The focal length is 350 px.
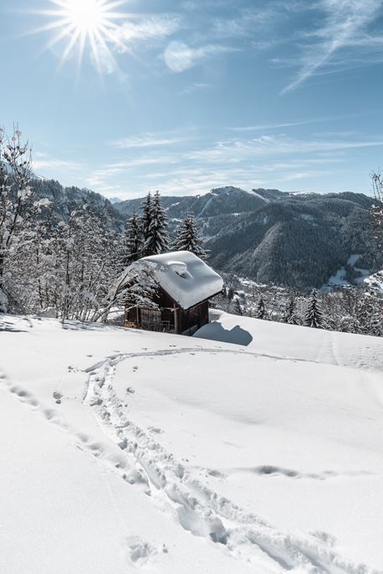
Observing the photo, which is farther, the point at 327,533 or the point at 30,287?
the point at 30,287

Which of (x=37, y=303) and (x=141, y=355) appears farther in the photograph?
(x=37, y=303)

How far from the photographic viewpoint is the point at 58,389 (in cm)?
582

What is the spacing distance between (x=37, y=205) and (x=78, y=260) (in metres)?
7.26

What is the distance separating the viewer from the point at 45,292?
2291 cm

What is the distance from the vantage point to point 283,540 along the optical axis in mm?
2956

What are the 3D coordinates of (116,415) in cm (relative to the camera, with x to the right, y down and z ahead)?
(-105, 178, 517)

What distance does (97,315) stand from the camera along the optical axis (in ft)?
61.1

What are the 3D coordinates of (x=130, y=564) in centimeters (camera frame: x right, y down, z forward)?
(-40, 180, 251)

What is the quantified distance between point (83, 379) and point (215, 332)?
18126 millimetres

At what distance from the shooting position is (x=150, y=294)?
22.0 m

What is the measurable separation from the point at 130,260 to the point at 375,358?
22037mm

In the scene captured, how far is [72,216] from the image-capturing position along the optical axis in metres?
18.8

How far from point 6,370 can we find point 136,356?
10.6ft

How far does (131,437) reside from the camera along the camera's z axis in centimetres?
454

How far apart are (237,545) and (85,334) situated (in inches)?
340

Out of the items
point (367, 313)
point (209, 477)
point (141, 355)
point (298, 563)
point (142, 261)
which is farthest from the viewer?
point (367, 313)

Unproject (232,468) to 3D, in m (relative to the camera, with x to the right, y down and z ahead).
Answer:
(0.46, 1.96, 4.00)

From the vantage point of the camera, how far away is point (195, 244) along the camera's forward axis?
34.5 metres

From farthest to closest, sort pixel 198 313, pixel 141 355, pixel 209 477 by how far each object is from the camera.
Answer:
pixel 198 313, pixel 141 355, pixel 209 477

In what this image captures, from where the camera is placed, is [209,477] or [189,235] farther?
[189,235]

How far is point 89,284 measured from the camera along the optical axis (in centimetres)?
2235

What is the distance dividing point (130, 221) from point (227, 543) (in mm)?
31517
